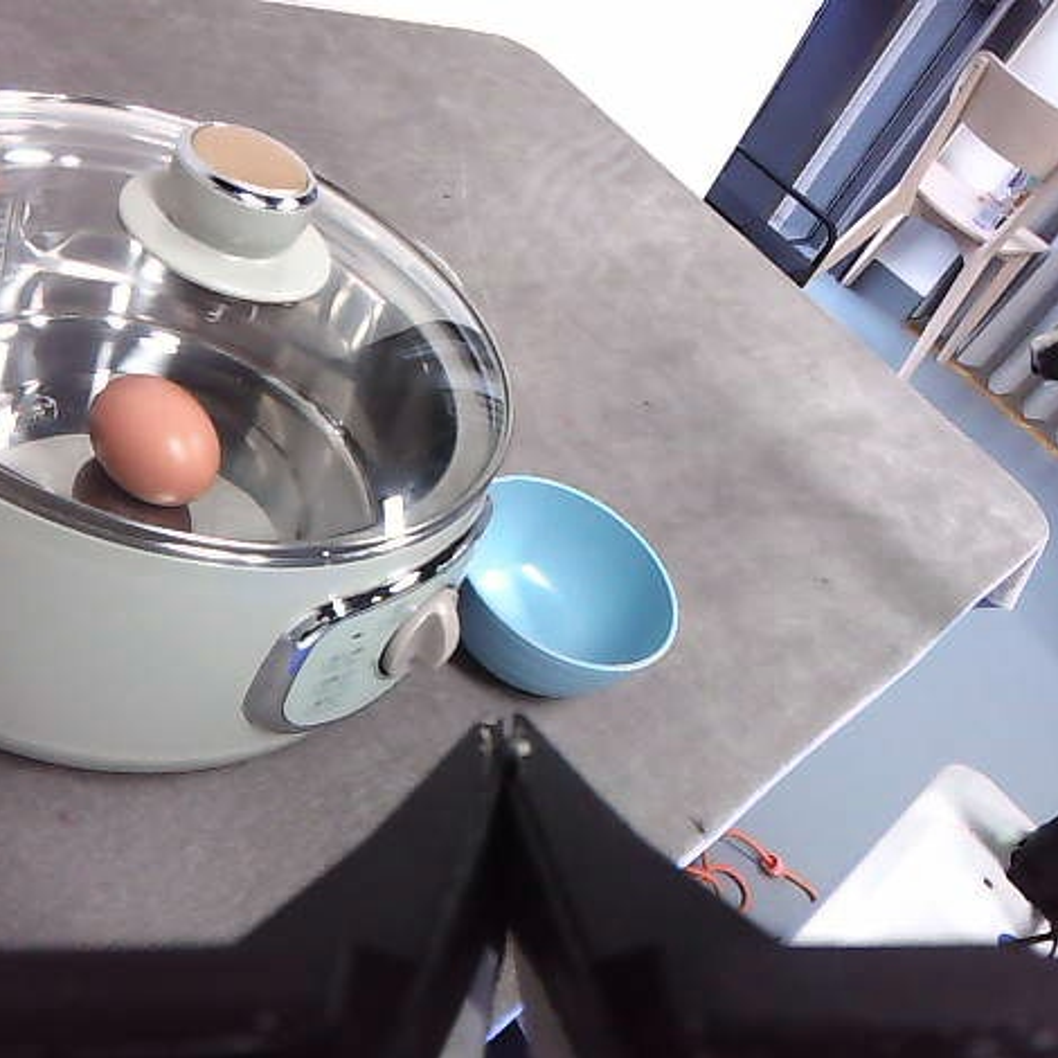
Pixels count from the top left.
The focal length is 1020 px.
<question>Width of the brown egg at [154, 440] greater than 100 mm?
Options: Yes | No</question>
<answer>No</answer>
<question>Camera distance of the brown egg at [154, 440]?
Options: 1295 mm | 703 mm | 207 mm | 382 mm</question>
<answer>382 mm</answer>
